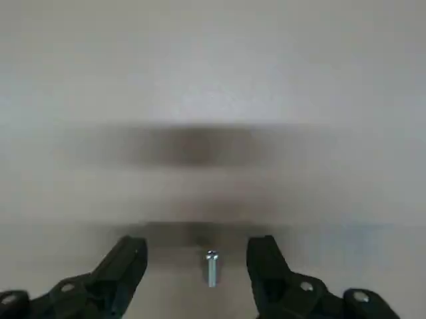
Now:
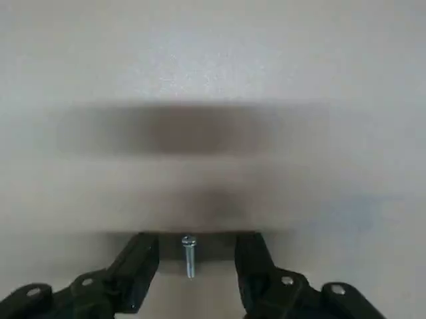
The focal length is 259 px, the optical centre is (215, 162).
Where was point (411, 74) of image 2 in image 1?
[398, 125]
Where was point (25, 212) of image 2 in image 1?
[78, 224]
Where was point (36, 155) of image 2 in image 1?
[92, 178]
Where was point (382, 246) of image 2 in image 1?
[376, 268]
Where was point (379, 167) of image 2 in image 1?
[373, 199]
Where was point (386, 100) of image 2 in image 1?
[378, 145]
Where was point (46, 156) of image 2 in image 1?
[99, 179]
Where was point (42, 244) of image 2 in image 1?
[88, 252]
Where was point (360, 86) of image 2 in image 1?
[357, 133]
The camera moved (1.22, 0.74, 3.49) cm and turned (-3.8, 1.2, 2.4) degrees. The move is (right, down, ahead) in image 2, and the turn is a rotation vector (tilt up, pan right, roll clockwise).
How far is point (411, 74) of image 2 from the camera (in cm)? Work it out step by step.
Same point in image 1: (398, 125)
Lens distortion: small
Without the rotation = (398, 125) rotated by (3.8, -1.2, -2.4) degrees = (390, 100)
Parallax in y = 100 - 74 = 26 px
Pixels from centre = 100 - 162 = -62 px
Depth = (focal length * move down - pixels from centre * move ahead) / parallax = (259 * 0.74 - (-62) * 3.49) / 26 = (191.66 - (-216.38)) / 26 = 408.04 / 26 = 15.7 cm
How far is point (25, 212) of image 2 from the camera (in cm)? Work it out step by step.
Same point in image 1: (78, 224)
Lens distortion: small
Without the rotation = (78, 224) rotated by (3.8, -1.2, -2.4) degrees = (75, 212)
Parallax in x = 75 - 25 = 50 px
Pixels from centre = 75 - 215 = -140 px
Depth = (focal length * move right - pixels from centre * move ahead) / parallax = (259 * 1.22 - (-140) * 3.49) / 50 = (315.98 - (-488.6)) / 50 = 804.58 / 50 = 16.1 cm
